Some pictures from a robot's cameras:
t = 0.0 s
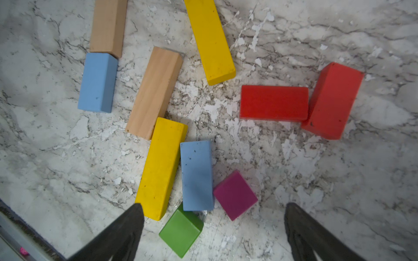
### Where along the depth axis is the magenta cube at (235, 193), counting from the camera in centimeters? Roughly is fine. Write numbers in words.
Thirteen centimetres.

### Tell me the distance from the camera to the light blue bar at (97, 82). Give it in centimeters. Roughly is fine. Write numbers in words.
Sixteen centimetres.

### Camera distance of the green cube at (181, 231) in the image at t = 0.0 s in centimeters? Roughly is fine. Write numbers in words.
Fourteen centimetres.

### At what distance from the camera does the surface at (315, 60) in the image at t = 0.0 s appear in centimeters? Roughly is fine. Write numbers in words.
Fifteen centimetres.

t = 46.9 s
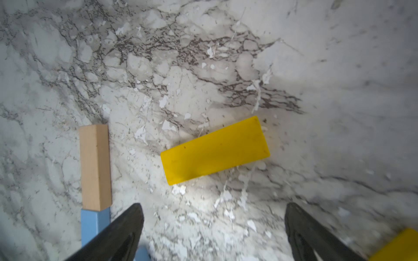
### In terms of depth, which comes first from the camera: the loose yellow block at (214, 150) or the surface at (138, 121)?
The loose yellow block at (214, 150).

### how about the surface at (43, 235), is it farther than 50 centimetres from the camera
No.

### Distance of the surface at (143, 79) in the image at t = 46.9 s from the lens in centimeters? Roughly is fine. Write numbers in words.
Sixteen centimetres.

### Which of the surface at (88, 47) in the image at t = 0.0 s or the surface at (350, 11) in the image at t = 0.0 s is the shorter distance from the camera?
The surface at (350, 11) in the image at t = 0.0 s.

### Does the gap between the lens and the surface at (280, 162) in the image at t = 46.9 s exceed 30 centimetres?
No.

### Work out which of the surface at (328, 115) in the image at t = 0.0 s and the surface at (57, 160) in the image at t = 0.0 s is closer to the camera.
The surface at (328, 115) in the image at t = 0.0 s.

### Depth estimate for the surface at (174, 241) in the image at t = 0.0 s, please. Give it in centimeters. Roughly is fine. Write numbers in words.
Fourteen centimetres.

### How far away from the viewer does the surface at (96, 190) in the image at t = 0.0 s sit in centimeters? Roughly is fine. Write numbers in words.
Seventeen centimetres.

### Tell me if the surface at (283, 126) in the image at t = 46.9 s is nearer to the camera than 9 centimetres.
No.

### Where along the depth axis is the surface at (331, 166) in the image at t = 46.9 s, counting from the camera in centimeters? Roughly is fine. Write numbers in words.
Eleven centimetres.

